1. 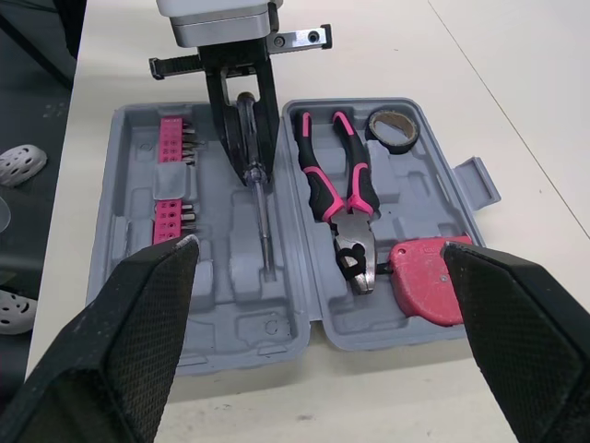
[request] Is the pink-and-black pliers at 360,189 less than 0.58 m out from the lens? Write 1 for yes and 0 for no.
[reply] 1
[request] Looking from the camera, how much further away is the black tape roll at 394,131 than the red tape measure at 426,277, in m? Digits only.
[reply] 0.072
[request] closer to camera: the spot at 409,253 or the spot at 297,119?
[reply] spot at 409,253
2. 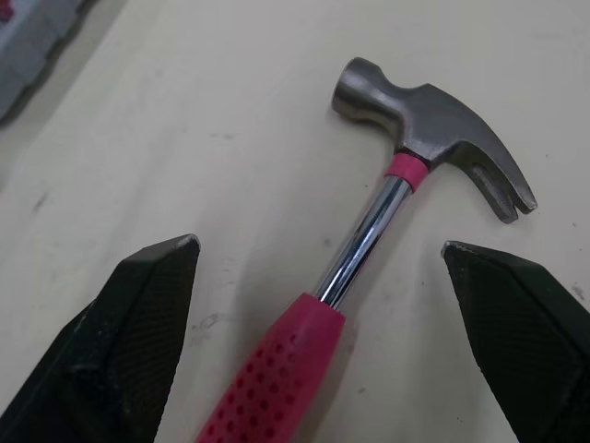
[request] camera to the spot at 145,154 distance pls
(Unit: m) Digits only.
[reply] 0.135
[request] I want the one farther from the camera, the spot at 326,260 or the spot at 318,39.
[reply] spot at 318,39
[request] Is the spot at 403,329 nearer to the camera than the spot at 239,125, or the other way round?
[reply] spot at 403,329
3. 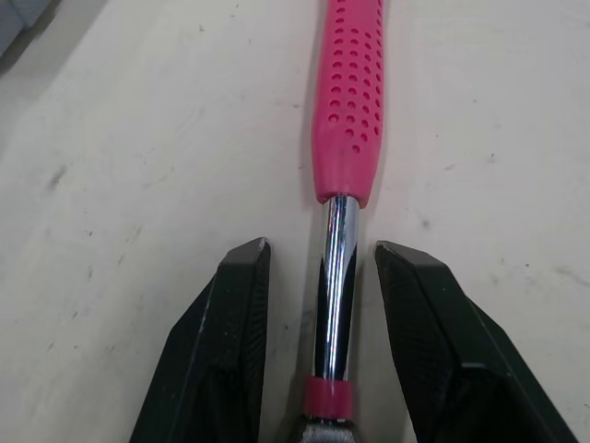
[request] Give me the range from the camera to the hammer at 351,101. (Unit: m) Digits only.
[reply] 0.103
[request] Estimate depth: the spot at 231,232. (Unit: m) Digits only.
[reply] 0.103
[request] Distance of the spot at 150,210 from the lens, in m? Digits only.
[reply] 0.104
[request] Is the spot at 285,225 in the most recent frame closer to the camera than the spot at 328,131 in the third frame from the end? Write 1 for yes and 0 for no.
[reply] 1
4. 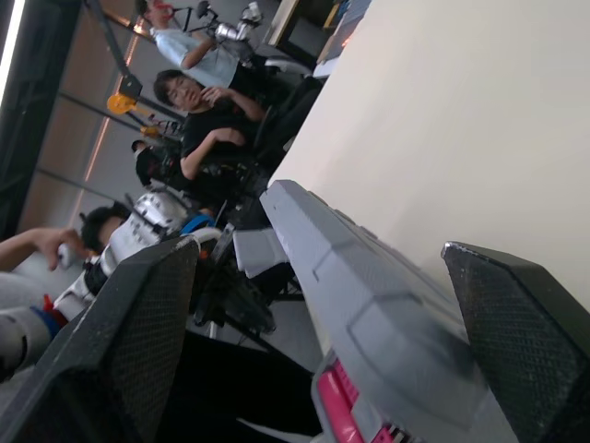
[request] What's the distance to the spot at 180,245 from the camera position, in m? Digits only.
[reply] 0.088
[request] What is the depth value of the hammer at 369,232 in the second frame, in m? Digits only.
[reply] 0.111
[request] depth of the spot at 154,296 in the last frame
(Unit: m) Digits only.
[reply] 0.070
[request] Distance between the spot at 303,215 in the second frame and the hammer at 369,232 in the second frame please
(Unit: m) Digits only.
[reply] 0.023
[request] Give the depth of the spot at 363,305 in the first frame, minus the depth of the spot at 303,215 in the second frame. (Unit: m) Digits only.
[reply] 0.097
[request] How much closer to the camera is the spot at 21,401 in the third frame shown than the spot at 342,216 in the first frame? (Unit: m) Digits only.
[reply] 0.155
